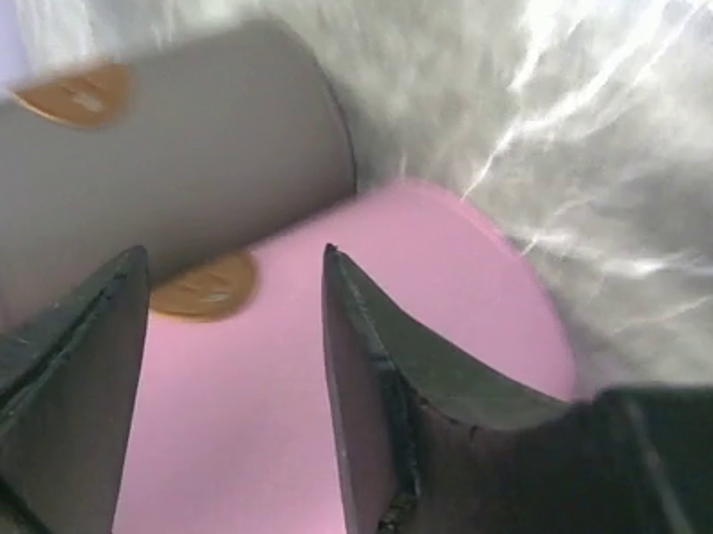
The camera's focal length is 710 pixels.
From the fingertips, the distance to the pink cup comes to six centimetres.
